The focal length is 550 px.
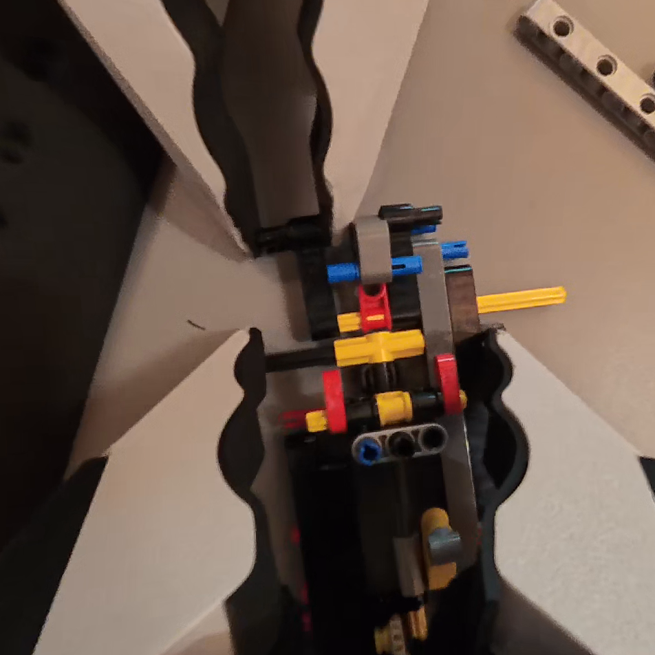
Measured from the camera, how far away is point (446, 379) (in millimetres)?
131

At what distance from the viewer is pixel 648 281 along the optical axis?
0.514 feet

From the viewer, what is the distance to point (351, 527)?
0.455 feet

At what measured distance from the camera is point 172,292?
6.45 inches

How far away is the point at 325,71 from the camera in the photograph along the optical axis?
0.380ft
